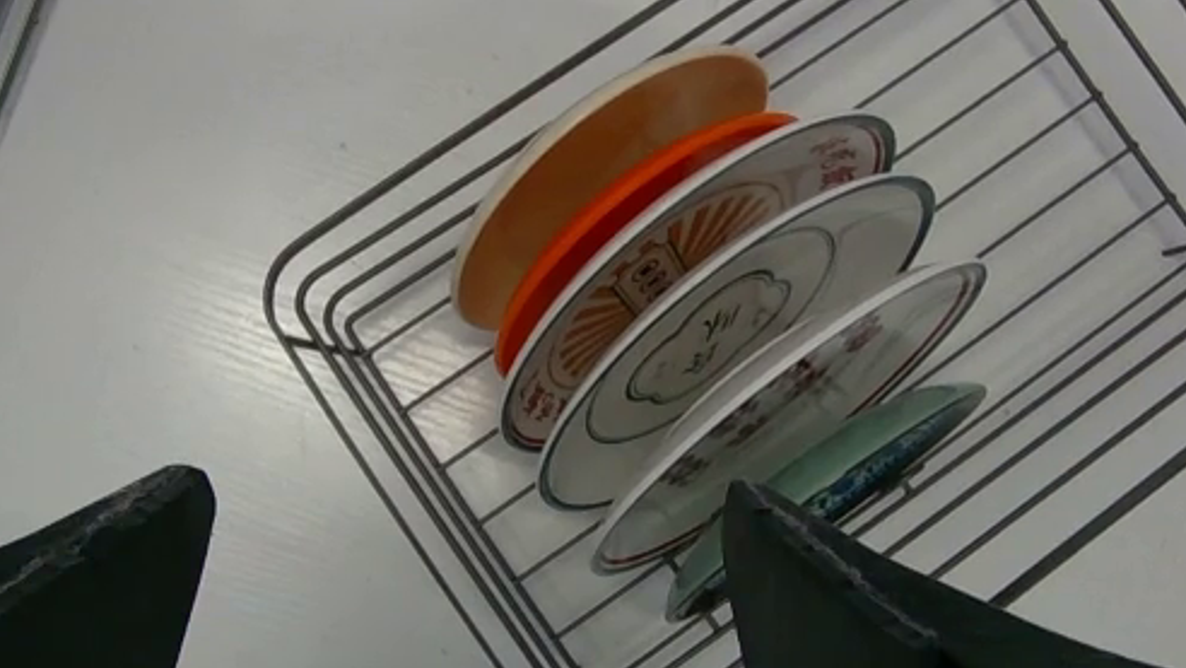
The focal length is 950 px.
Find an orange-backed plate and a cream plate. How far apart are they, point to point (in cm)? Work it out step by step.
Orange-backed plate: pixel (678, 92), depth ≈ 32.2 cm
Cream plate: pixel (832, 367), depth ≈ 32.4 cm
Offset across the image ≈ 10.8 cm
Depth offset = 32.4 - 32.2 = 0.2 cm
Total distance = sqrt(offset across the image^2 + depth offset^2) = sqrt(10.8^2 + 0.2^2) = 10.8 cm
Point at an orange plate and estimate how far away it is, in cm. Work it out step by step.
Location: (647, 182)
Edge pixels: (500, 330), (746, 114)
Size in pixels = sqrt((746 - 500)^2 + (330 - 114)^2) = 327 px
Physical size ≈ 10.7 cm
Depth = focal length * physical size / size in pixels = 950 * 10.7 / 327 = 31.1 cm
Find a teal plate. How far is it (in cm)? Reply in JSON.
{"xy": [888, 440], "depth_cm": 31.6}
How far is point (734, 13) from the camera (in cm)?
46.2
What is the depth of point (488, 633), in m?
0.438
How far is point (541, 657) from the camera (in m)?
0.439
